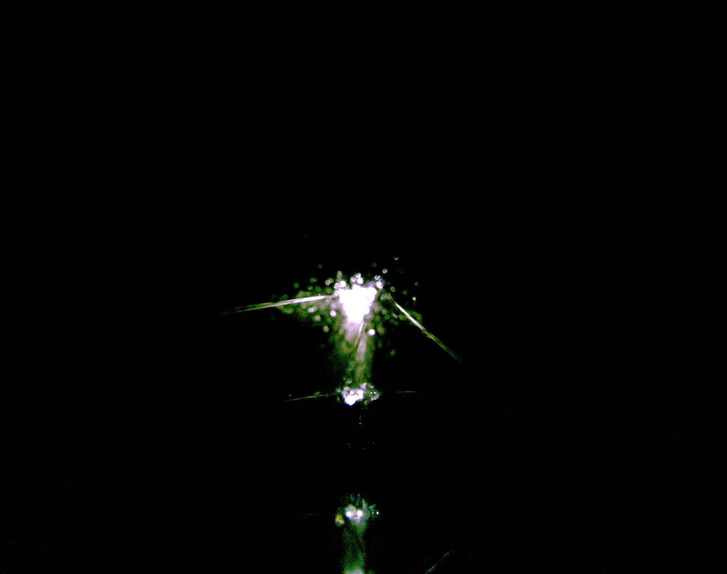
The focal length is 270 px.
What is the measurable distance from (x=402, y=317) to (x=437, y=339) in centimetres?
613

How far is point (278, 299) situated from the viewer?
2412 inches

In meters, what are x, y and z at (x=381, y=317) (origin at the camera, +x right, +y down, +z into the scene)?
(0.68, 1.59, 13.81)

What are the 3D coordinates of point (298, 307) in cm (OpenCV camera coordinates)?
(-535, 166, 2067)

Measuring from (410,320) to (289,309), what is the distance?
9884mm

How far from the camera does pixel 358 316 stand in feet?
46.2

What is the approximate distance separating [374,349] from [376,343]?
573 millimetres

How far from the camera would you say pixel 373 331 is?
9.33 metres

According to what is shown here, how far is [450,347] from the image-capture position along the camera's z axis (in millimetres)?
6168

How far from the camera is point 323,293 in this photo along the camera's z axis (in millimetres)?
31040

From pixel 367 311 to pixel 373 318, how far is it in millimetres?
4235

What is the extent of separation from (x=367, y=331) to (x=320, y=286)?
22770 millimetres

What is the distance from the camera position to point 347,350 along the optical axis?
22.0 ft

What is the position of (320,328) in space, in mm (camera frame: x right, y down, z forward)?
(-1746, 1536, 9916)

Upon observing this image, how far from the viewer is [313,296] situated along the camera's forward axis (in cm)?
3086

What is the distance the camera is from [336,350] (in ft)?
21.7

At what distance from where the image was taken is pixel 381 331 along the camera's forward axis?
9379mm
